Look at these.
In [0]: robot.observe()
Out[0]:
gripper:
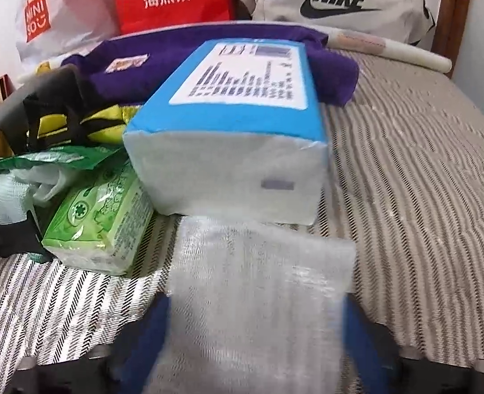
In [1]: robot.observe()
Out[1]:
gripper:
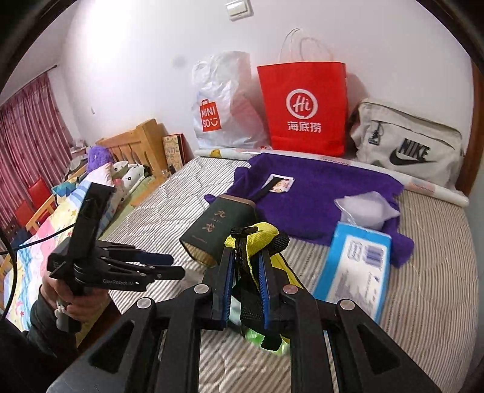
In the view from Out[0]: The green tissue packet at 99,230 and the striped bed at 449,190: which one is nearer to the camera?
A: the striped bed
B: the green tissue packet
B
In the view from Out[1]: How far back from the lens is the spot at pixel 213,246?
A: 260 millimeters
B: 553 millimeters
A
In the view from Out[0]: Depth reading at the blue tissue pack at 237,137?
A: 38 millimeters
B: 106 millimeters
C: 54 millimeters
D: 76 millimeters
B
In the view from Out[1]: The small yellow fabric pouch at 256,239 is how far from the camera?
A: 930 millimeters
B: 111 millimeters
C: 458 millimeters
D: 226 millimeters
B
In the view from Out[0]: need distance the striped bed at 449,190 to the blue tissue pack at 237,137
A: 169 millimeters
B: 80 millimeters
A
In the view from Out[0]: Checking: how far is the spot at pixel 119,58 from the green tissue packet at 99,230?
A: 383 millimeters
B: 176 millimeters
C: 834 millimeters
A
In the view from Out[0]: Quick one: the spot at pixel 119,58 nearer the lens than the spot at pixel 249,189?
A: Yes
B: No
B
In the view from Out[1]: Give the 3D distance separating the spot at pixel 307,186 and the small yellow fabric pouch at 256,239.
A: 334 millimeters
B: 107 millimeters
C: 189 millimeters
A
